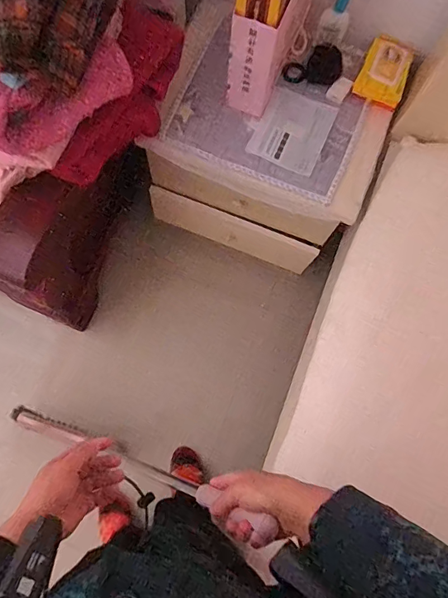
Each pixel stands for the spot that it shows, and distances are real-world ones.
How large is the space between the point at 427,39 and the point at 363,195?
0.351 m

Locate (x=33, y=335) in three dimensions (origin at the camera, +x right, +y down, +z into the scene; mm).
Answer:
(-887, 168, 1988)

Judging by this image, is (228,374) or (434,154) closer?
(434,154)

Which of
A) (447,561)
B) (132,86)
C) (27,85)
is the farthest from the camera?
(132,86)

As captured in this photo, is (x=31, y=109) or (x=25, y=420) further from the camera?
(x=25, y=420)

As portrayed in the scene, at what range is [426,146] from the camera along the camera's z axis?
90.4 cm

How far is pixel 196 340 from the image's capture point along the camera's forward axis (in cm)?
148.1

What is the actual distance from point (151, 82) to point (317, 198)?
0.395 meters

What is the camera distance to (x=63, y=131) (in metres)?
0.701

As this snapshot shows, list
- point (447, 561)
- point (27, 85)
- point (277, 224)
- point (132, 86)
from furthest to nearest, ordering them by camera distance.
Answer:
point (277, 224) → point (132, 86) → point (27, 85) → point (447, 561)

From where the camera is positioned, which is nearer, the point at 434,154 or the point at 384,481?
the point at 384,481

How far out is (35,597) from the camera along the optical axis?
1.130 ft

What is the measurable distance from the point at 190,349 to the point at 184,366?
65 millimetres

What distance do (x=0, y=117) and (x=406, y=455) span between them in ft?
2.759

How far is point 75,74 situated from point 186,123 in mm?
291

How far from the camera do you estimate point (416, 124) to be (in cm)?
92.1

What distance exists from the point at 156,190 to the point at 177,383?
694 mm

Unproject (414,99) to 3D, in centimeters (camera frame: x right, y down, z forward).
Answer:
(39.0, -40.9, 90.8)

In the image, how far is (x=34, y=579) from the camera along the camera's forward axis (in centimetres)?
35.4

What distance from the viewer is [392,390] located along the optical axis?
793mm

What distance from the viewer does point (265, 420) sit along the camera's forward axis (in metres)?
1.305

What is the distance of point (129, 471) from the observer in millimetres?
1141

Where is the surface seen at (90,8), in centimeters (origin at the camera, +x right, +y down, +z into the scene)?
(-19.7, -42.7, 62.6)
